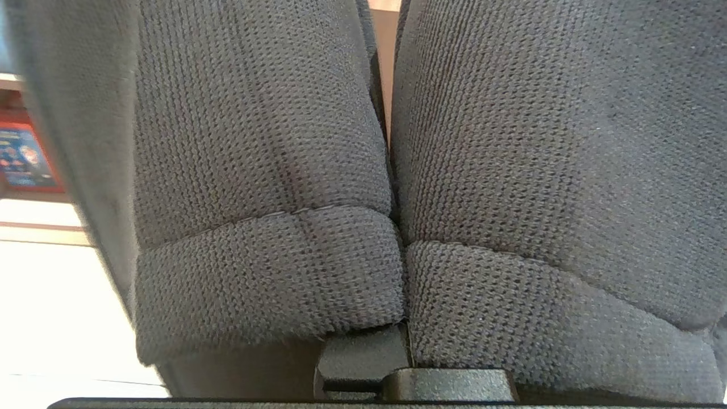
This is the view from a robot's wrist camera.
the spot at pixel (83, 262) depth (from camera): 85.9 centimeters
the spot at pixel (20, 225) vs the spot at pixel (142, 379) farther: the spot at pixel (20, 225)
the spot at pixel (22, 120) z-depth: 79.6 centimeters
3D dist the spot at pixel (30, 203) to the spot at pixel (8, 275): 17.6 centimeters
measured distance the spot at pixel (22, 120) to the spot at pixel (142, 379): 62.4 centimeters
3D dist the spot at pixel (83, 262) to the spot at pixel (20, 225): 16.2 centimeters
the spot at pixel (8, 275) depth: 81.3 centimeters
